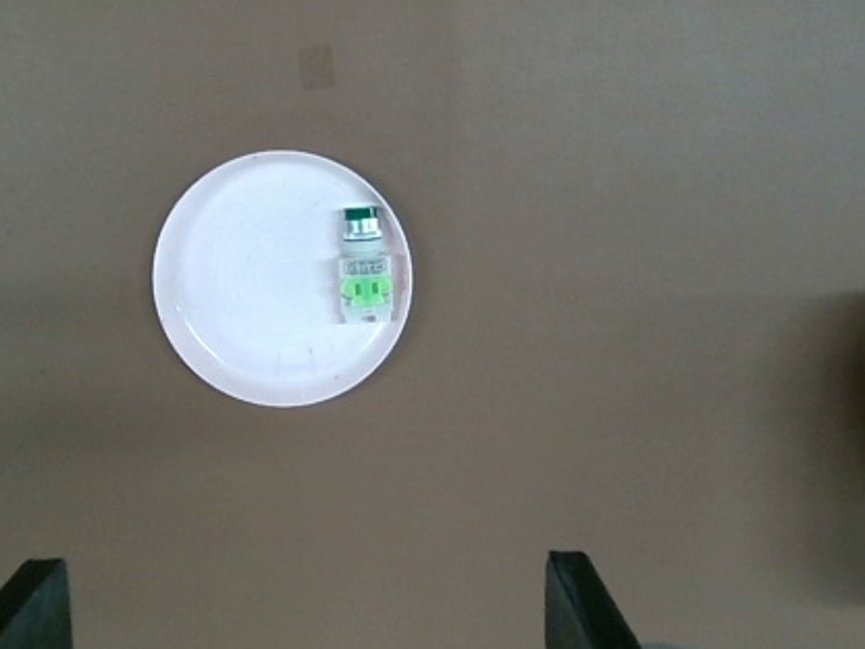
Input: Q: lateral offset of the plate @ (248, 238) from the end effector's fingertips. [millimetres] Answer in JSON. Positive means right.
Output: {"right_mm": -74}
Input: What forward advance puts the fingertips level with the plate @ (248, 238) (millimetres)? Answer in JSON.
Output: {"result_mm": 426}
